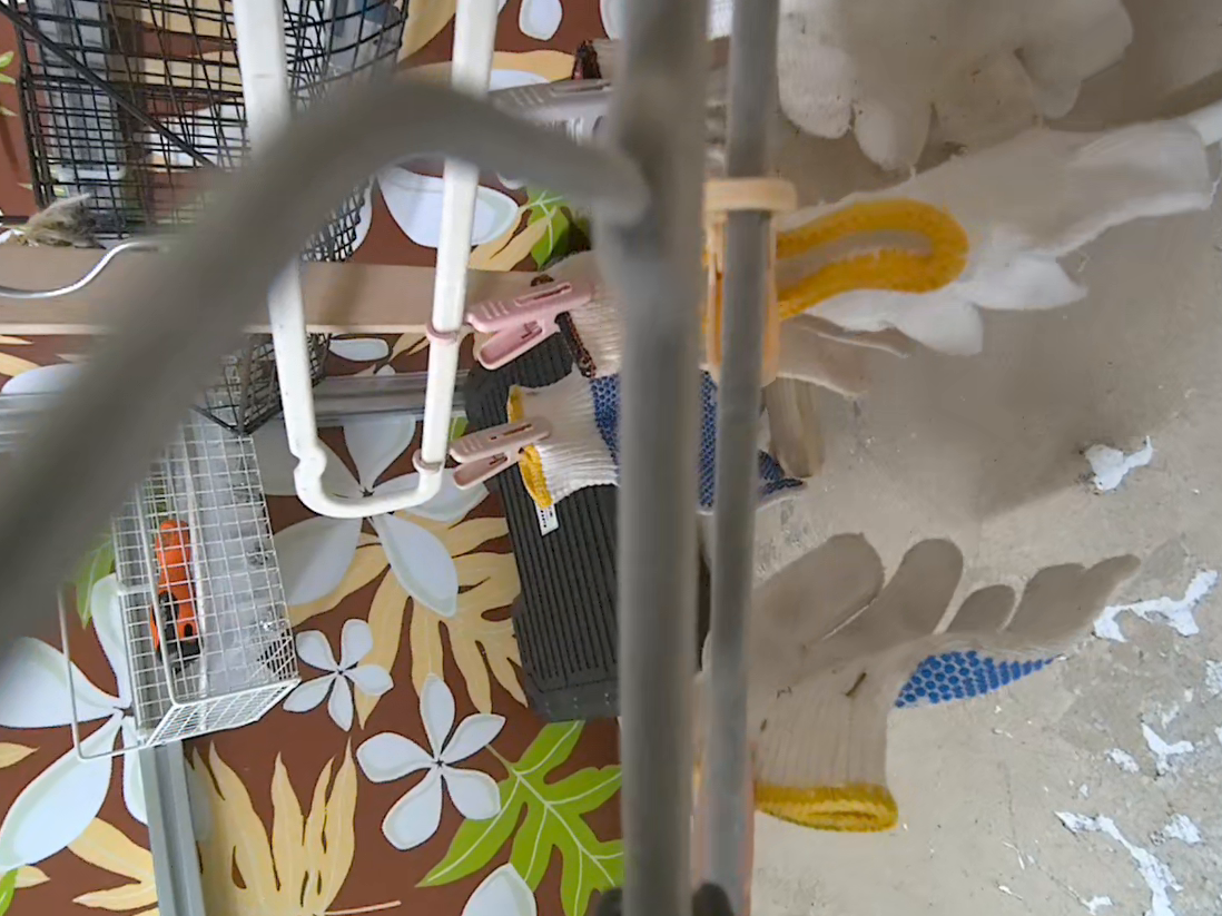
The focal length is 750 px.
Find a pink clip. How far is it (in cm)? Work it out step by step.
Position in the image: (483, 454)
Endpoints: (459, 465), (548, 424)
Span in pixels = sqrt((548 - 459)^2 + (465 - 424)^2) = 98 px
Actual span ≈ 5.4 cm
Distance = focal length * actual span / span in pixels = 750 * 5.4 / 98 = 41.3 cm
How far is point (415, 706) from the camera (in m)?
0.754
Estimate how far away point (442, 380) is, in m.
0.325
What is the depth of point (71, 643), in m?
0.636
